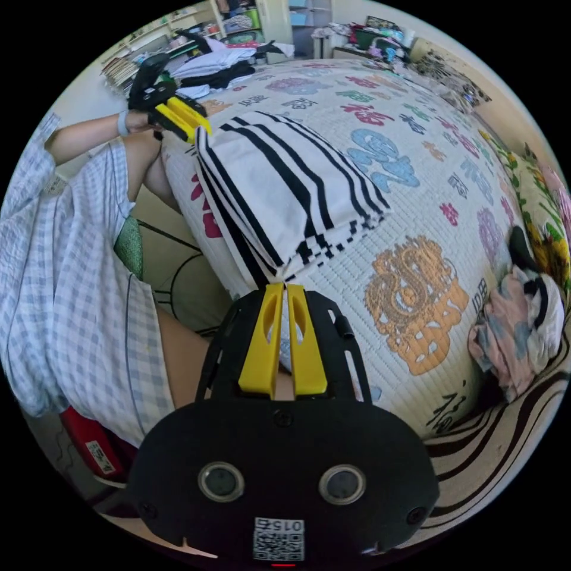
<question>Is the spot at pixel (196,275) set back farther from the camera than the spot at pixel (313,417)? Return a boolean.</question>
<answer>True</answer>
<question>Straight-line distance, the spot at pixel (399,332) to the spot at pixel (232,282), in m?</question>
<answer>0.248 m.</answer>
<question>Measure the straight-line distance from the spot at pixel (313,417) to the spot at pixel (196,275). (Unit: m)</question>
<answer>0.937 m.</answer>
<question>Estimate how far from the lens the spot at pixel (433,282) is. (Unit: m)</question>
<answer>0.192 m.</answer>
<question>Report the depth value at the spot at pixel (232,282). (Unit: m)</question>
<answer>0.236 m.</answer>
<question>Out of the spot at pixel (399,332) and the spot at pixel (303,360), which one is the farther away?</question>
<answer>The spot at pixel (399,332).</answer>
